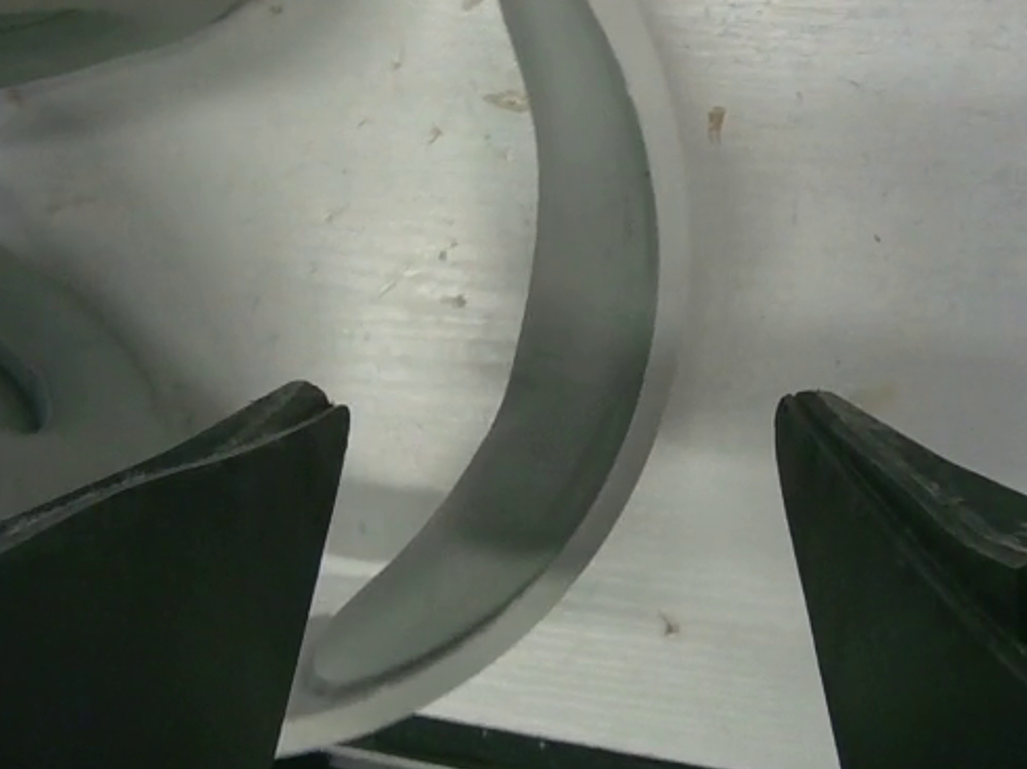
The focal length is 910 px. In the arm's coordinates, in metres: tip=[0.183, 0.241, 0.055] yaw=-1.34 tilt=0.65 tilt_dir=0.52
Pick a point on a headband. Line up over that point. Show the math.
Headband: pixel (592, 252)
Where the gripper would land: (573, 374)
Gap right in the image ≈ 0.003 m
Gap up in the image ≈ 0.023 m
Image right, in the arm's axes = (cos(yaw), sin(yaw)) = (cos(-1.34), sin(-1.34)) = (0.229, -0.973)
Image up, in the arm's axes = (-sin(yaw), cos(yaw)) = (0.973, 0.229)
Move = gap right × image right + gap up × image up = 0.003 × (0.229, -0.973) + 0.023 × (0.973, 0.229) = (0.023, 0.002) m
New position = tip + move = (0.183, 0.241) + (0.023, 0.002) = (0.206, 0.243) m
Distance to move = √(0.023² + 0.002²) = 0.023 m
Already lined up (within 0.02 m)? 0.023 ≥ 0.02, so no
